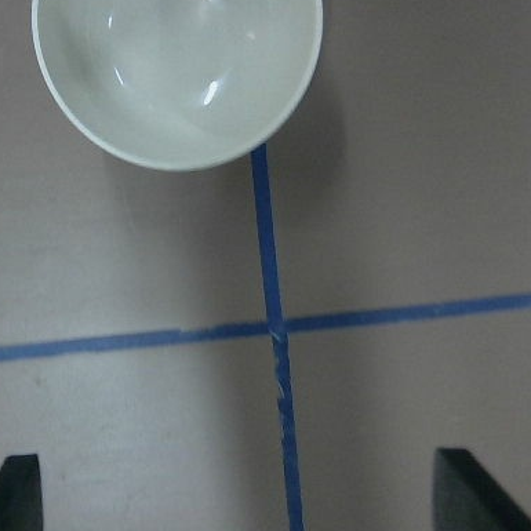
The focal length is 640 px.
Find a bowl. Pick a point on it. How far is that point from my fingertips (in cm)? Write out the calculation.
Where the fingertips would meet: pixel (232, 465), depth ≈ 16.0 cm
Bowl: pixel (177, 11), depth ≈ 39.6 cm
Forward = object depth - fingertip depth = 39.6 - 16.0 = 23.6 cm
Right of the fingertips ≈ -1.6 cm
Down from the fingertips ≈ -19.6 cm
Distance = √(forward² + right² + down²) = √(23.6² + (-1.6)² + (-19.6)²) = 30.7 cm
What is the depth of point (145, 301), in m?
0.418
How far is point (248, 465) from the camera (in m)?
0.430
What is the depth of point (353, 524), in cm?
43.3
